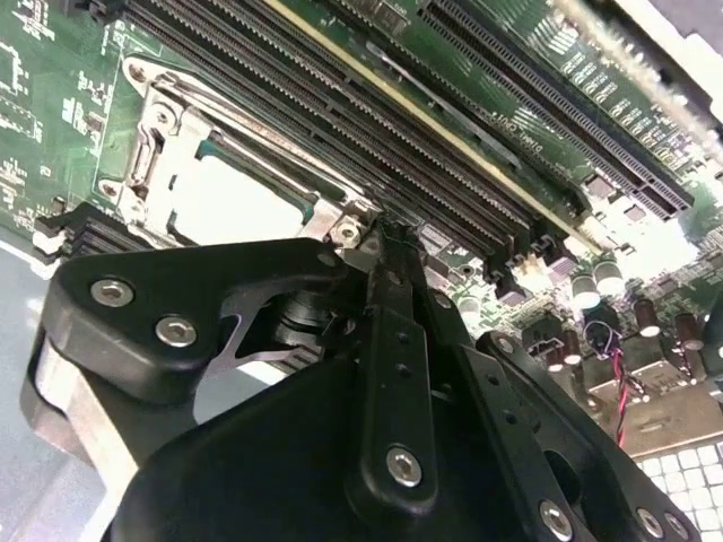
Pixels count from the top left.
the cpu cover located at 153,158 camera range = 6.0in
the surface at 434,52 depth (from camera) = 4.5in
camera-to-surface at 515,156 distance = 5.1in
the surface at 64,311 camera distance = 2.6in
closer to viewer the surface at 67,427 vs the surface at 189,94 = The surface at 67,427
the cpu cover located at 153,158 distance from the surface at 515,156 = 4.6in
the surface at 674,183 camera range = 4.6in
